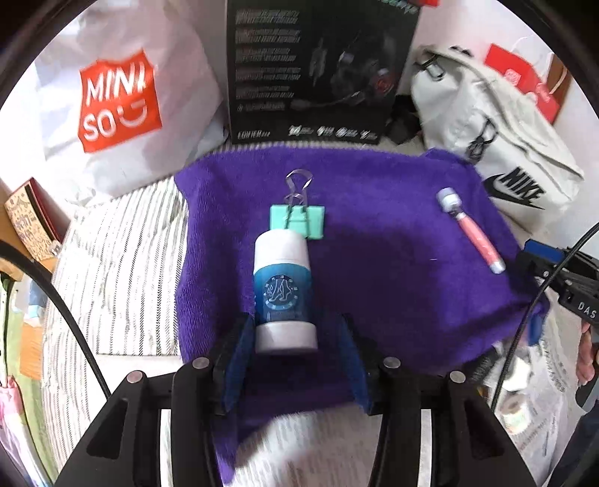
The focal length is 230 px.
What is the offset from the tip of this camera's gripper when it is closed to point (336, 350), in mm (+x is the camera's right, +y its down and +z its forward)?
(27, 25, 12)

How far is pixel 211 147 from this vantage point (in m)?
0.244

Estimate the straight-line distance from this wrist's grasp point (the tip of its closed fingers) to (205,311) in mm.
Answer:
52

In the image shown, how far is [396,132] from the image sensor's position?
0.303 m

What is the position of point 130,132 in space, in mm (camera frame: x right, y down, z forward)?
(-142, -110, 137)

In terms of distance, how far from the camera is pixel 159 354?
0.134m

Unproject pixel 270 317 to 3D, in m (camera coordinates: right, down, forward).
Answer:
(-0.014, 0.030, 0.119)

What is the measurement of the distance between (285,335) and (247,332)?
2.1 cm

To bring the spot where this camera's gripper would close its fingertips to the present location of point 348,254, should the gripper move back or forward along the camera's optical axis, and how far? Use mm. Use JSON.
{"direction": "forward", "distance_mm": 52}

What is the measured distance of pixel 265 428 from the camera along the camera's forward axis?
0.116 meters

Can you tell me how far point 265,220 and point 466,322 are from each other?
20.2cm

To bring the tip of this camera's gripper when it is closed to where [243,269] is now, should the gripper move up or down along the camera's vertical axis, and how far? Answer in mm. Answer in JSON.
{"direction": "up", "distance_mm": 28}

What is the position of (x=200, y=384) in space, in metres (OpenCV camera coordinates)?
(-0.032, 0.041, 0.063)

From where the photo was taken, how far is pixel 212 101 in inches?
7.76

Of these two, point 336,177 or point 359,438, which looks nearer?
point 359,438

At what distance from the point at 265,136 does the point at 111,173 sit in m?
0.190

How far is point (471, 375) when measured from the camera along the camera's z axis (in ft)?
0.392

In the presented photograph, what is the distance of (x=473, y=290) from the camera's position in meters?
0.174

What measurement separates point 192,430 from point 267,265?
0.099 meters

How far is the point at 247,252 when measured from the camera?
175mm

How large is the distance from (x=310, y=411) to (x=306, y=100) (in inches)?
11.86

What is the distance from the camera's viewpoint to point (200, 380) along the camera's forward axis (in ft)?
0.214

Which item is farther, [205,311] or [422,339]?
[422,339]

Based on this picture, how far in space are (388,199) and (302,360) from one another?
0.179 metres

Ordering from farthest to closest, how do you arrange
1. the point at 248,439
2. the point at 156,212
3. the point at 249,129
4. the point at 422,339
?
the point at 249,129
the point at 156,212
the point at 422,339
the point at 248,439

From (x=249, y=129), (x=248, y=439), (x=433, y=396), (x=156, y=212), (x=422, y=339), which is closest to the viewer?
(x=433, y=396)

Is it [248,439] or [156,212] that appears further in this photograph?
[156,212]
